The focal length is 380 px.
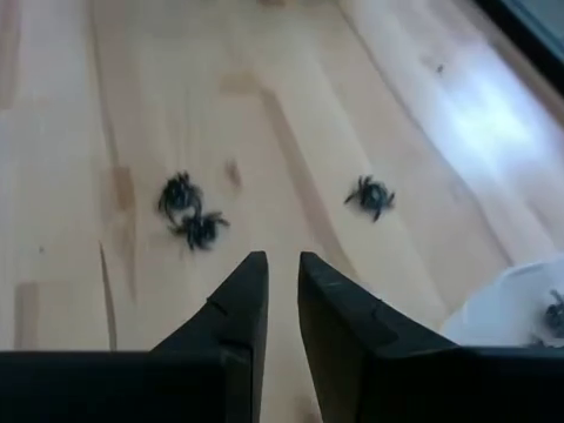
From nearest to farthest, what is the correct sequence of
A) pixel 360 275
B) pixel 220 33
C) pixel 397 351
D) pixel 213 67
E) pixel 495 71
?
pixel 397 351 < pixel 360 275 < pixel 213 67 < pixel 220 33 < pixel 495 71

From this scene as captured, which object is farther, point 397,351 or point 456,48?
point 456,48

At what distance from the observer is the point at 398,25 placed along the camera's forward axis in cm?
34.1

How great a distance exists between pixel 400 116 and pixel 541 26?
17.0 centimetres

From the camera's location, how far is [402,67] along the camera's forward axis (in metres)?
0.312

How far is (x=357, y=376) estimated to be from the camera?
0.218 feet

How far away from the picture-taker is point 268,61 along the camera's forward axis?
294 millimetres

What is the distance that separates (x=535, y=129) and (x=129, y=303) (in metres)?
0.306

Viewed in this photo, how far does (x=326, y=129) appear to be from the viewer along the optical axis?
0.876ft

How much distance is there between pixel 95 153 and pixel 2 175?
0.054 meters

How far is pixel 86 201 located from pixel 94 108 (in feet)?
0.243

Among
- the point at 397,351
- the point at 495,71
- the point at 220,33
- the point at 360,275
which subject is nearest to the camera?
the point at 397,351

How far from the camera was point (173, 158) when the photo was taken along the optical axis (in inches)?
9.31

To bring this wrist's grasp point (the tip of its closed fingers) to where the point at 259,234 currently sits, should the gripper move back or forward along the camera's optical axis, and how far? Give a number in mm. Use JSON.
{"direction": "forward", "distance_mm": 109}

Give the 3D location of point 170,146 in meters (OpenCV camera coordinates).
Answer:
(-0.072, -0.042, 0.241)

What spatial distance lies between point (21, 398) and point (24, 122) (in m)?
0.258

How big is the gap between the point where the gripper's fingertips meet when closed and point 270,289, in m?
0.097

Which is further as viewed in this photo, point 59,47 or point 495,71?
point 495,71

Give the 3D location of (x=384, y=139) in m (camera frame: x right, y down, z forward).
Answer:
(0.071, -0.050, 0.270)

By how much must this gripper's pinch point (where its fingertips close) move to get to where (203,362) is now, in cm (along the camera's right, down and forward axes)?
(-0.9, -0.4, -7.5)

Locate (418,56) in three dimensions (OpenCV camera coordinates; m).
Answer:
(0.112, -0.128, 0.322)

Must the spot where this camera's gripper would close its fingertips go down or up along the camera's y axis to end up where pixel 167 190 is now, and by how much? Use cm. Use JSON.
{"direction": "up", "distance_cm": 3.0}

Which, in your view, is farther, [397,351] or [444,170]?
[444,170]

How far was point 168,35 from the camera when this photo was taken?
294mm

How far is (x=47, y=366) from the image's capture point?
3.2cm

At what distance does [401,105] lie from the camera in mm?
290

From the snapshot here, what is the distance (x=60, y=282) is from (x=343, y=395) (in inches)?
6.71
